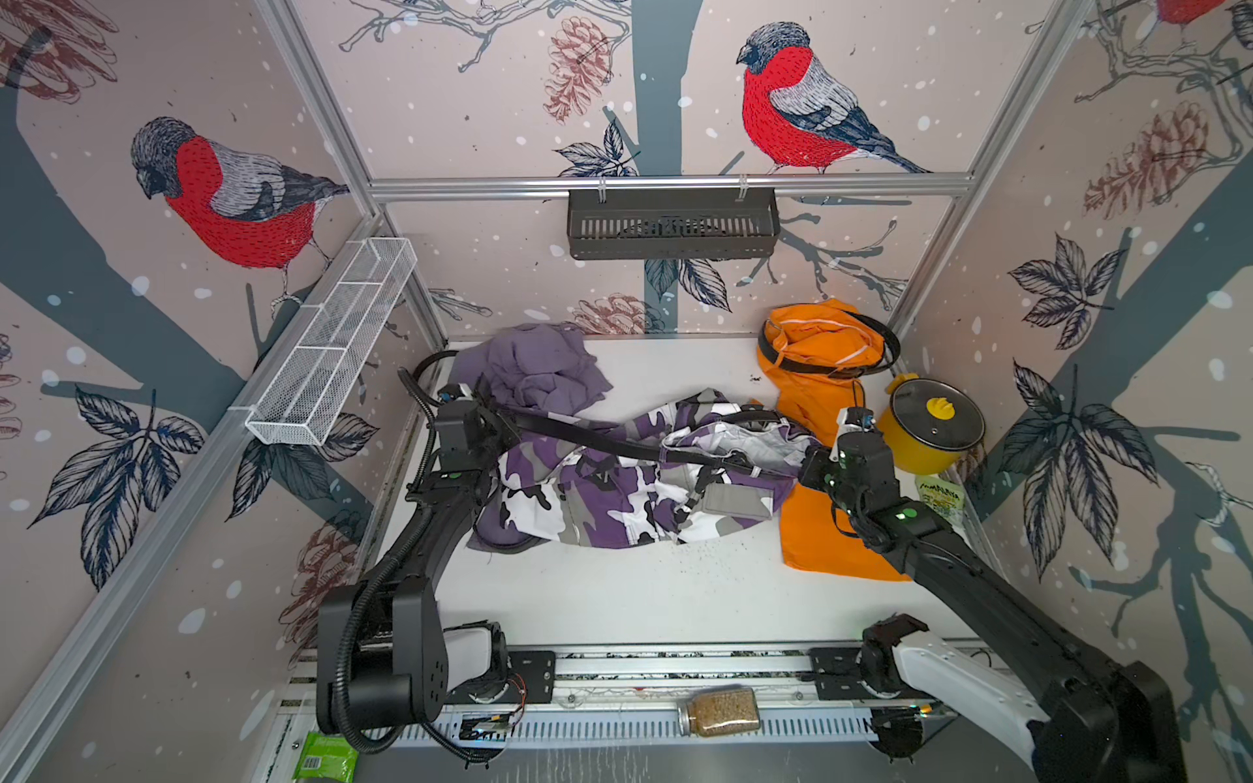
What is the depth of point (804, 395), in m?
1.072
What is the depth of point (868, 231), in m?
1.057
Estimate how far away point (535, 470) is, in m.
0.896
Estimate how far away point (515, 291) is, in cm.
117.3
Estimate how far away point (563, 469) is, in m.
0.915
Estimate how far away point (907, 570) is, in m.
0.569
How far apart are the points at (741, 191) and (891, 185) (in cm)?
30.3
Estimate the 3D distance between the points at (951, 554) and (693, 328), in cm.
82.5
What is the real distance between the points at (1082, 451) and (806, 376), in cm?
50.0
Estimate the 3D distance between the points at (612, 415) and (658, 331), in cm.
32.3
